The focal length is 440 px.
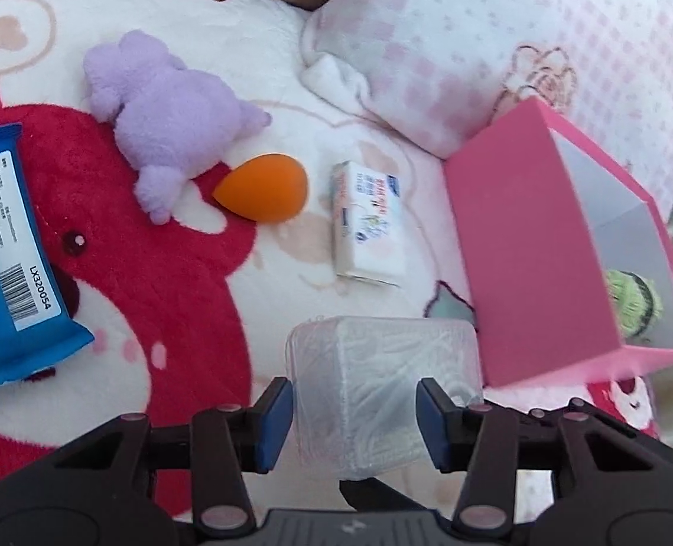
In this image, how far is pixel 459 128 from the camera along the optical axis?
35.9 cm

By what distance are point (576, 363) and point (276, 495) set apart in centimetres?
19.2

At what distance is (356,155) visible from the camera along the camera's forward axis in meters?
0.32

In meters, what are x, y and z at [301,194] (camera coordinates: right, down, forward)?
(-0.020, -0.045, 0.250)

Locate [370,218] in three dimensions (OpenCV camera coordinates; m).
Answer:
(0.022, -0.035, 0.283)

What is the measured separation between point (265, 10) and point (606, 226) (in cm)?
47.3

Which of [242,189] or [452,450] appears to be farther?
[242,189]

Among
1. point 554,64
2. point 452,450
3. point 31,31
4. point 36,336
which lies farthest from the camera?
point 554,64

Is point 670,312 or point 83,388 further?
point 670,312

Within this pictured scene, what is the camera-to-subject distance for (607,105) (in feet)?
1.34

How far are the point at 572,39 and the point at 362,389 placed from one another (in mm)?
408

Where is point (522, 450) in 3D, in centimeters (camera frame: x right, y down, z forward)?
(4.2, 4.0, 8.8)

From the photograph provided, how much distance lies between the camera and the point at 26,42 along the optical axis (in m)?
0.20

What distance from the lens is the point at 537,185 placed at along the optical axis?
0.29 metres

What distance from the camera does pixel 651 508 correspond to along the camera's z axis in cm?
5.0

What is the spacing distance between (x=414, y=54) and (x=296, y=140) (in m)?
0.12

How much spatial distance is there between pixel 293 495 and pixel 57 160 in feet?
0.69

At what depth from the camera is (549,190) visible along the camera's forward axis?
0.911ft

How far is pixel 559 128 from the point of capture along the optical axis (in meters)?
0.34

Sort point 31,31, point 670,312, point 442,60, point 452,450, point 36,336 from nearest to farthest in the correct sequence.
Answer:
point 452,450 → point 36,336 → point 31,31 → point 442,60 → point 670,312

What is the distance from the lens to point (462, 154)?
0.36 m

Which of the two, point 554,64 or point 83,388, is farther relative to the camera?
point 554,64

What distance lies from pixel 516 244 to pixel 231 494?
0.28 meters
